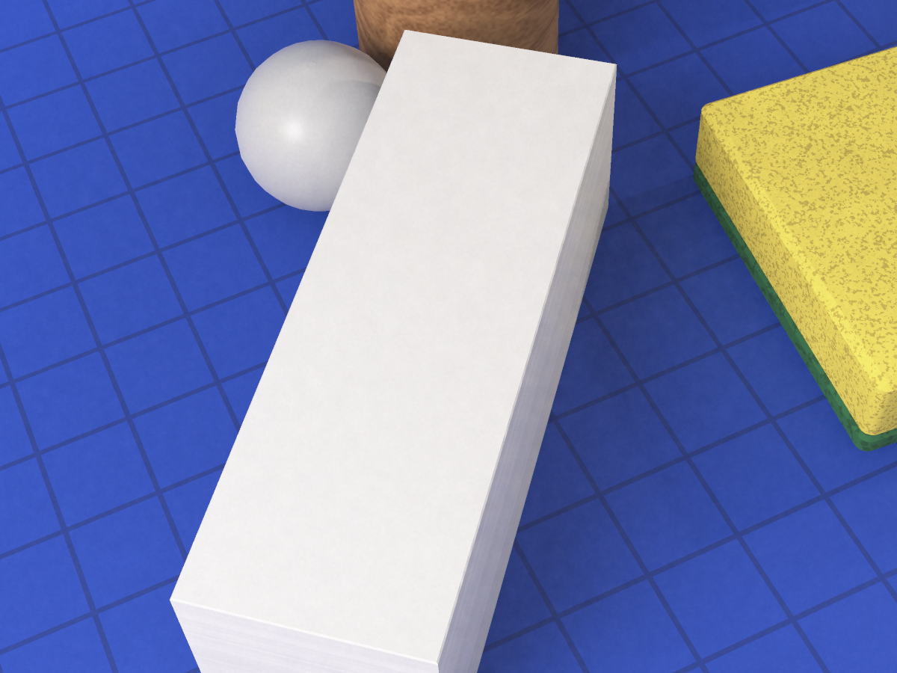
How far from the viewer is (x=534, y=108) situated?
1.153ft

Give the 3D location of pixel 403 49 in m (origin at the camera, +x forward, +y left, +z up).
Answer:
(0.364, 0.011, 0.067)

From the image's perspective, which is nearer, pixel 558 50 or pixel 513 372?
pixel 513 372

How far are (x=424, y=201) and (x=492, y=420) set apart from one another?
0.058m

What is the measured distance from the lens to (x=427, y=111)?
353mm

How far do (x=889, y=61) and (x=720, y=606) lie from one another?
14.7 cm

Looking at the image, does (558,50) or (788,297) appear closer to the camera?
(788,297)

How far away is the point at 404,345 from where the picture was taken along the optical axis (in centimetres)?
31.5

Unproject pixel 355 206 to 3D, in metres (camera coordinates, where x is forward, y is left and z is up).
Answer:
(0.337, 0.020, 0.028)

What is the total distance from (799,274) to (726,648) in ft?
0.286

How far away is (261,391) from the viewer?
1.018 feet

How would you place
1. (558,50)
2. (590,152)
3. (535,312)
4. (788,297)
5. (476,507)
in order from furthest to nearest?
1. (558,50)
2. (788,297)
3. (590,152)
4. (535,312)
5. (476,507)

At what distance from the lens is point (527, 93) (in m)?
0.354

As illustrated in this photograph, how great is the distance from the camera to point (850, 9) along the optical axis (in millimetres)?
439

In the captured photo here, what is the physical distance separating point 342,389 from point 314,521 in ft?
0.098

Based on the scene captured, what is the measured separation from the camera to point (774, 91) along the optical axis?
38.4 cm

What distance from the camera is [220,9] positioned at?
0.451 metres
